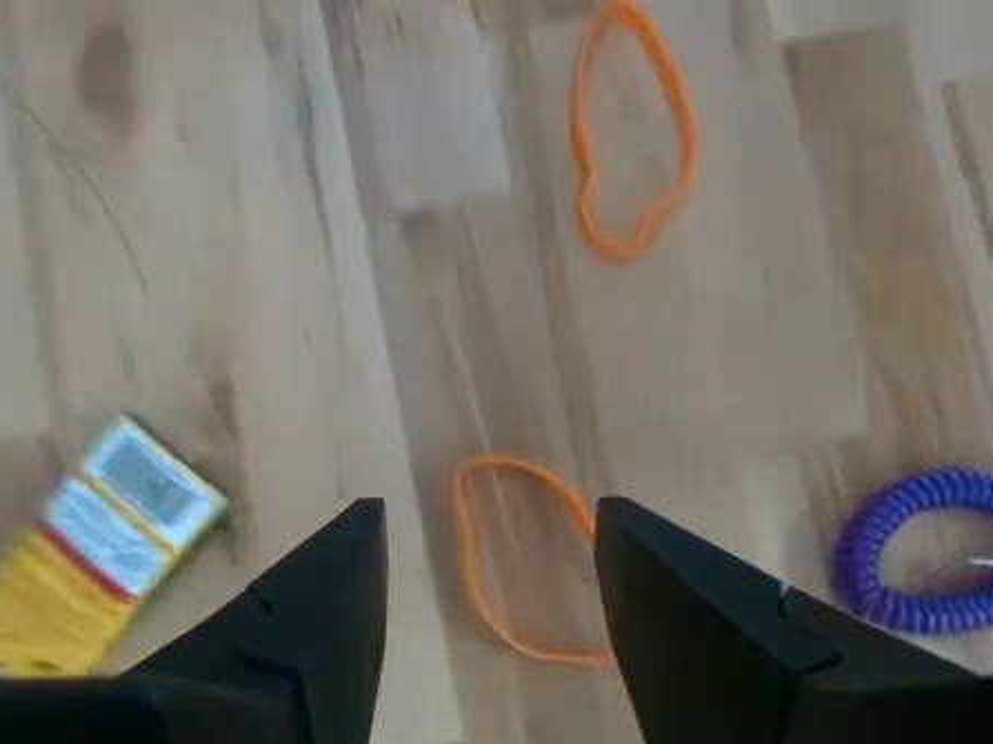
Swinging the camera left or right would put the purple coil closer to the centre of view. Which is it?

right

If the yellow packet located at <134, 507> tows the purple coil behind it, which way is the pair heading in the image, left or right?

left

